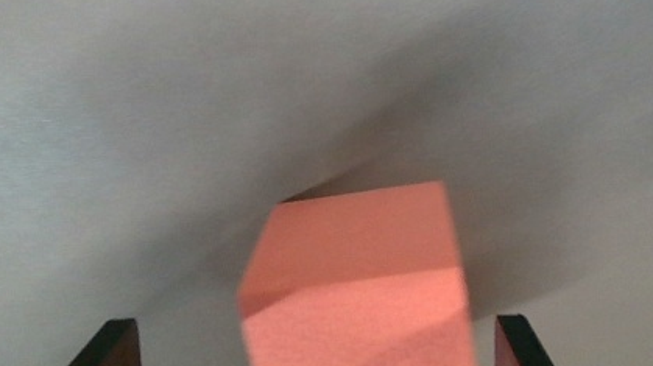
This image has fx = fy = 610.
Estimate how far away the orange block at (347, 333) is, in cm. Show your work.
Real size: about 5.8 cm
Endpoints: (248, 348), (469, 316)
Size in the image = sqrt((469 - 248)^2 + (348 - 316)^2) = 223 px
Distance = focal length * real size / size in the image = 610 * 5.8 / 223 = 15.9 cm
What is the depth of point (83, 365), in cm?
12.4
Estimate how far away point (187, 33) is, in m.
0.20
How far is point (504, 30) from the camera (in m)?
0.20
